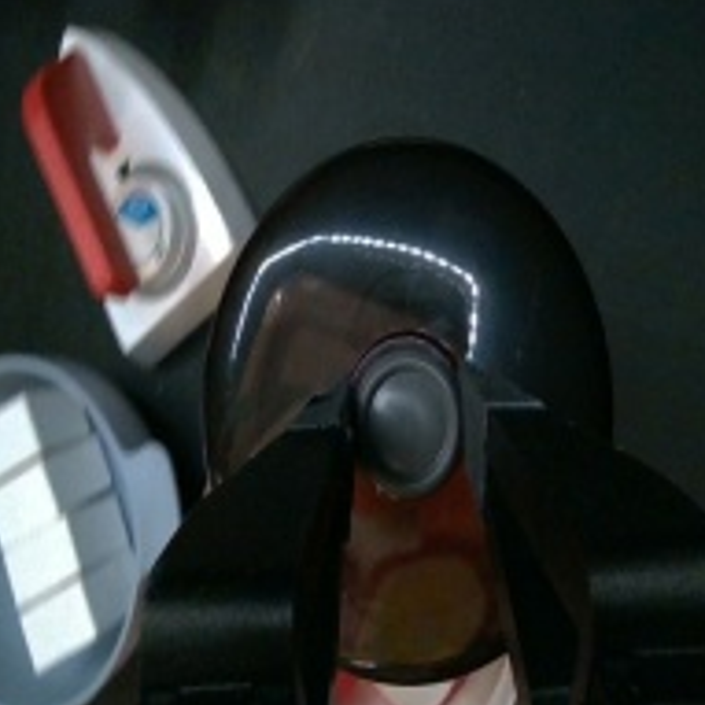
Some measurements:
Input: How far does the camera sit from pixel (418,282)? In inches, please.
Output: Roughly 5.8 in from the viewpoint.
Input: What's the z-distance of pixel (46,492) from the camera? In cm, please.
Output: It's about 27.8 cm away.
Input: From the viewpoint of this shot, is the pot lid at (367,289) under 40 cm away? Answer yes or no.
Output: Yes.
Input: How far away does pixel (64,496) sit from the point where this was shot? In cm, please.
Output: About 28.3 cm from the camera.
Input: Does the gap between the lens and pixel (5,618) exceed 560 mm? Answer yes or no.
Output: No.
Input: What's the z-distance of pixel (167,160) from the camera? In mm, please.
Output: About 281 mm from the camera.
